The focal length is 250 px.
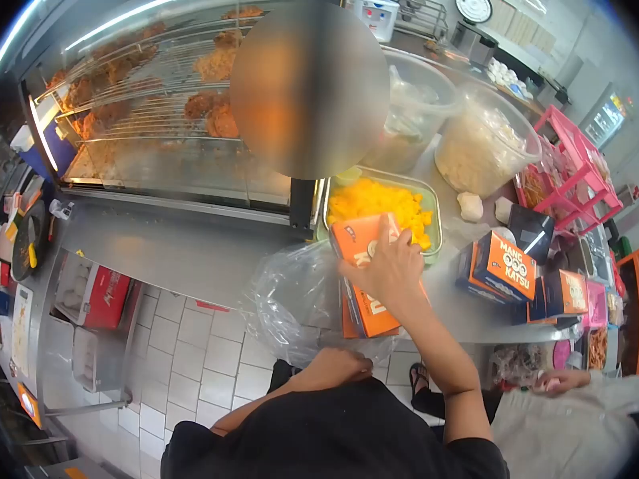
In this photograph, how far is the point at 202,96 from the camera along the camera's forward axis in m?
0.461

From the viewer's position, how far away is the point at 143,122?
511 millimetres

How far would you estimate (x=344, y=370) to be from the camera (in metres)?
0.313

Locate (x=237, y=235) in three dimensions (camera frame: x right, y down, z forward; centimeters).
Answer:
(-21.2, -1.2, 61.6)

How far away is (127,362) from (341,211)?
1383 millimetres

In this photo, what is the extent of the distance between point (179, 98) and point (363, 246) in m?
0.678

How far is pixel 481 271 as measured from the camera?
46.0 centimetres

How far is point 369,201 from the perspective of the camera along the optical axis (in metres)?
0.564

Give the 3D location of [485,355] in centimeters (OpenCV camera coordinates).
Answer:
(93.5, 64.1, 103.7)

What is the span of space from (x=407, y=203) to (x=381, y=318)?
0.341m

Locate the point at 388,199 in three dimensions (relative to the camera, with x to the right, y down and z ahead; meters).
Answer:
(0.164, -0.095, 0.564)

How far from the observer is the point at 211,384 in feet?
3.395

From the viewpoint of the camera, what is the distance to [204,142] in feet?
1.639

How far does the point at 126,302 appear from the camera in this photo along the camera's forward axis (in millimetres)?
980

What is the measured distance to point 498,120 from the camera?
508 mm
